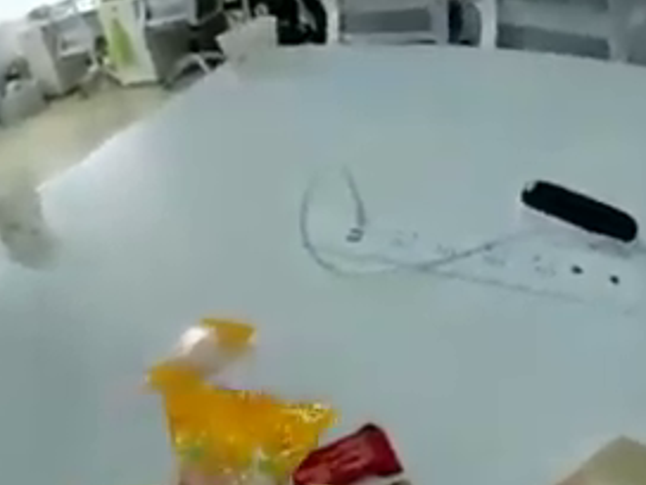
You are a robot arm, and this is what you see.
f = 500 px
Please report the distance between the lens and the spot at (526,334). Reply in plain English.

Roughly 34.1 centimetres from the viewpoint.

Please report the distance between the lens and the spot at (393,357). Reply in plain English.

Roughly 34.3 centimetres from the viewpoint.

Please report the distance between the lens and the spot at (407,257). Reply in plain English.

Roughly 42.6 centimetres from the viewpoint.

